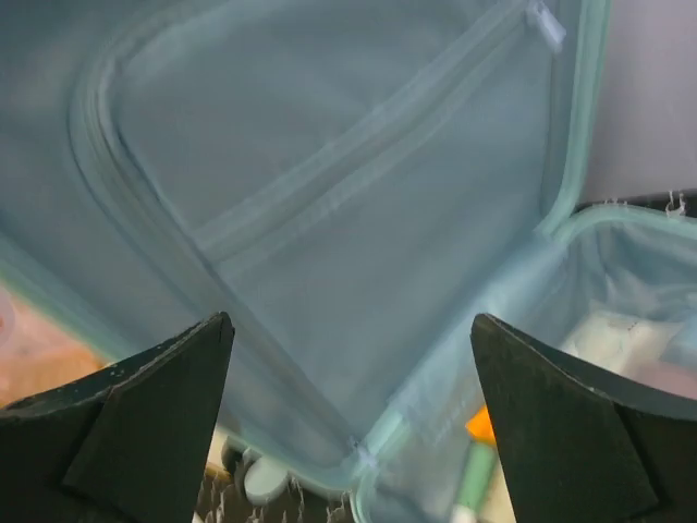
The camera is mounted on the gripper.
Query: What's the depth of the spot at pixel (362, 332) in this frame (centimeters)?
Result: 33.4 cm.
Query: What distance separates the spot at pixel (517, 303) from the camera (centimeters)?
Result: 46.7 cm.
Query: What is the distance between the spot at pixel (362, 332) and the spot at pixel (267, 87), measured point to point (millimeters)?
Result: 194 mm.
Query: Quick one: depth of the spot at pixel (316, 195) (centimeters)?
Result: 25.3 cm.
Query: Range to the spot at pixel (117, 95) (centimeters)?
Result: 16.8 cm.
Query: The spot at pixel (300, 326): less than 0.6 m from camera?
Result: Yep.
